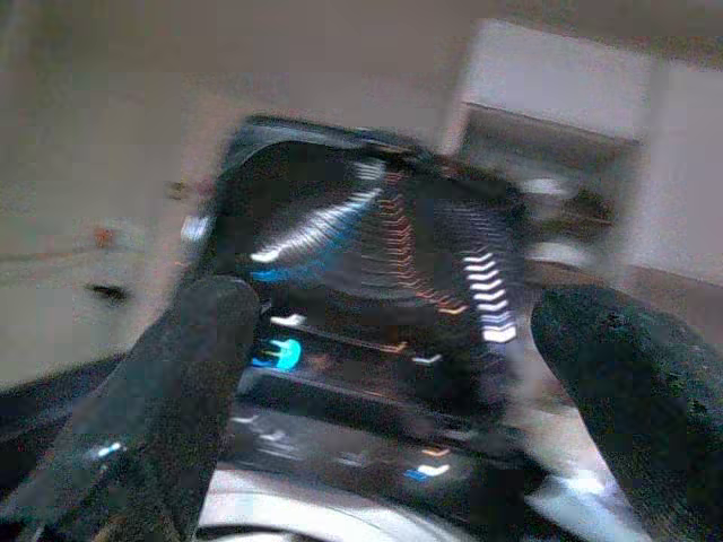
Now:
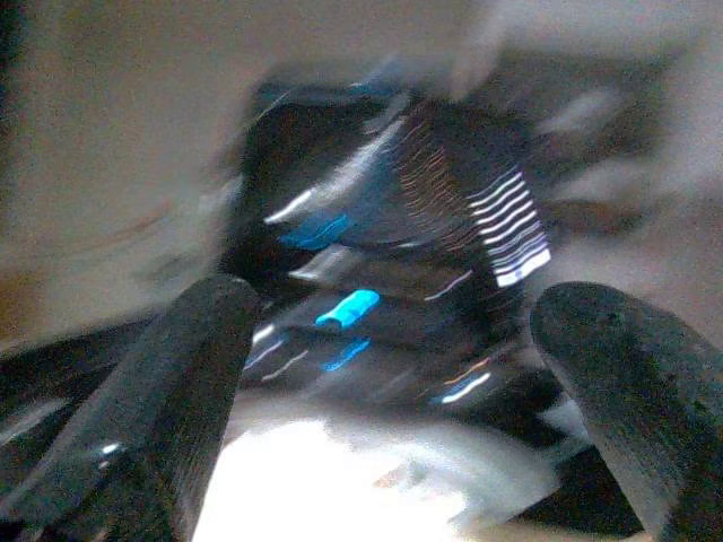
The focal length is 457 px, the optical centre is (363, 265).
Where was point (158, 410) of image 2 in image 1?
on the gripper
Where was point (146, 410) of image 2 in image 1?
on the gripper
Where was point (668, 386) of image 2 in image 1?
on the gripper
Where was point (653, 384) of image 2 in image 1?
on the gripper
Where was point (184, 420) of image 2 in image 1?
on the gripper
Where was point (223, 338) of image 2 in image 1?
on the gripper
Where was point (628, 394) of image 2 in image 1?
on the gripper
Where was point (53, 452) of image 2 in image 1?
on the gripper
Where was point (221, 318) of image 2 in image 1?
on the gripper
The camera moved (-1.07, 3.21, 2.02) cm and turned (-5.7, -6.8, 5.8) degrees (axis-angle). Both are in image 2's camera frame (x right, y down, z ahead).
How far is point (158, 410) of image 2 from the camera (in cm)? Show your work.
Same point in image 1: it moves with the camera, so can't triangulate
Estimated depth ~ 6.0 cm
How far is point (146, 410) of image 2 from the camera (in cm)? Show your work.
Same point in image 1: it moves with the camera, so can't triangulate
Estimated depth ~ 6.0 cm
